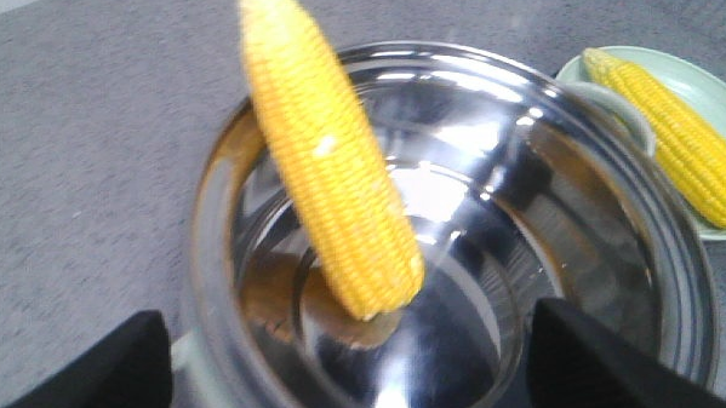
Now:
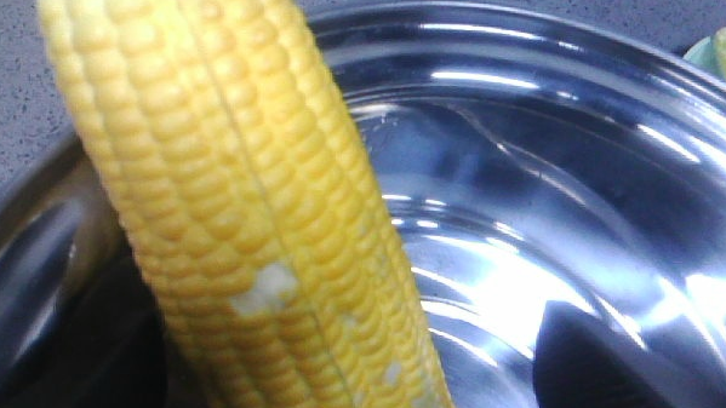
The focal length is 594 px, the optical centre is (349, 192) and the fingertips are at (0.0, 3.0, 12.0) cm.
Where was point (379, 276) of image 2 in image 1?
[367, 146]
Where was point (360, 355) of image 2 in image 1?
[362, 176]
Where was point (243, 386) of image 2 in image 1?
[316, 190]
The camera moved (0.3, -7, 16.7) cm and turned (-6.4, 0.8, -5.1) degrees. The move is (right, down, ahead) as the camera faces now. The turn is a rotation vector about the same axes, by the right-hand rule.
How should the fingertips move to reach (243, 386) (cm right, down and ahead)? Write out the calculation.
Same point in image 1: (316, 190)
Lens distortion: small
Corrected for the turn = (316, 190) rotated by (6.4, -0.8, 5.1) degrees = (311, 120)
Disparity in y = 120 − 386 = -266 px
Pixels from centre = 120 − 192 = -72 px
Depth = (focal length × move down − pixels from centre × move ahead) / disparity = (594 × (-7) − (-72) × 16.7) / (-266) = (-4158 − (-1202.4)) / (-266) = -2955.6 / (-266) = 11.1 cm
Right of the camera = (x − centre x) × depth / focal length = (243 − 349) × 11.1 / 594 = -2.0 cm
Down from the camera = (y − centre y) × depth / focal length = (386 − 192) × 11.1 / 594 = 3.6 cm
Offset = (right, down, depth) − fingertips = (-2.0, 3.6, 11.1) − (0.0, 3.0, 12.0) = (-2.0, 0.6, -0.9) cm
Between the fingers? maybe
